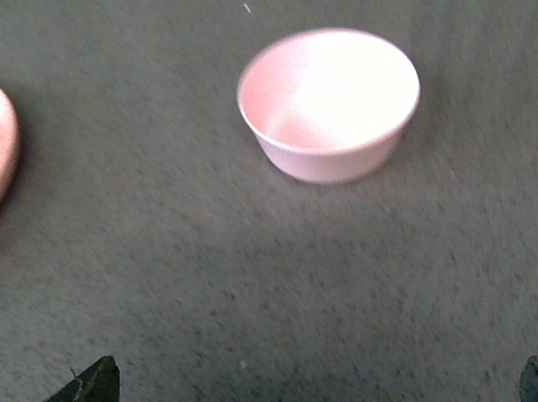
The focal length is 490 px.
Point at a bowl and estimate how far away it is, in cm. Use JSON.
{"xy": [326, 96], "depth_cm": 38.1}
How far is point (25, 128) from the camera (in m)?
0.401
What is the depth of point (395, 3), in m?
0.438
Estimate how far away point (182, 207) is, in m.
0.338
